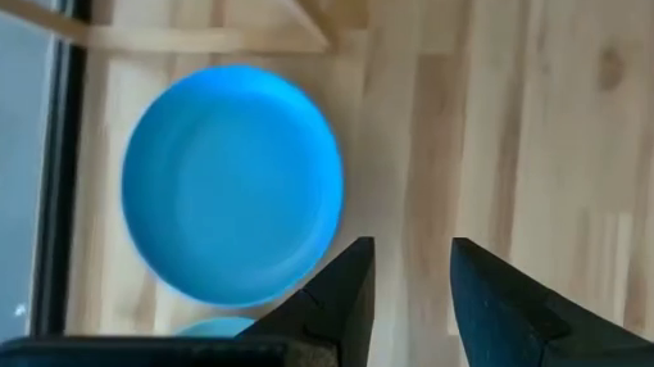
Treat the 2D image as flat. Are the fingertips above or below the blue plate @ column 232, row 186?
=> below
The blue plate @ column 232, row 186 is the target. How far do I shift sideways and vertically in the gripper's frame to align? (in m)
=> 0.14 m left and 0.07 m down
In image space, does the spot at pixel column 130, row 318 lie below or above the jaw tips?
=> below
